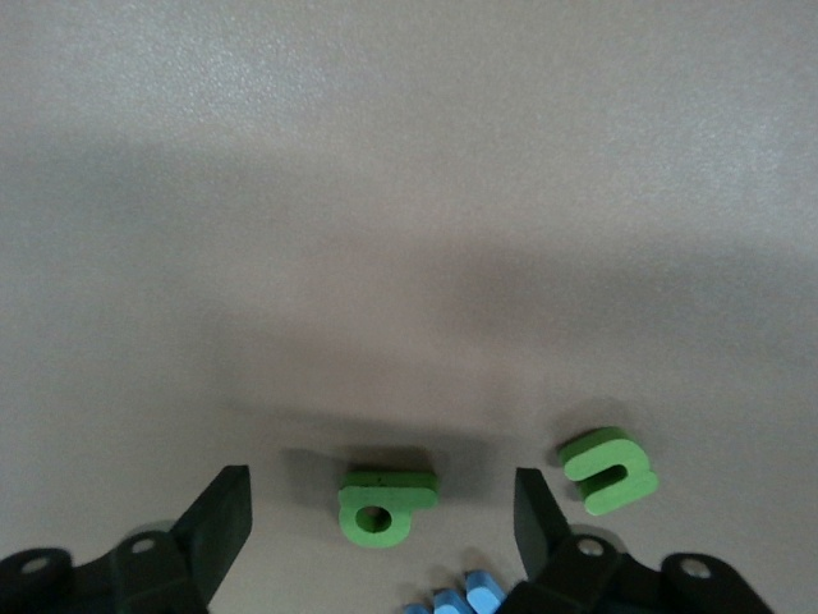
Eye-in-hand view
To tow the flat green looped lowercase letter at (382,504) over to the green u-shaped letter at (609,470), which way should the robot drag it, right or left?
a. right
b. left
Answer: a
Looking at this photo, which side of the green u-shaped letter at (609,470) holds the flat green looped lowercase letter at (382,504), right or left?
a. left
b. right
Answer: a
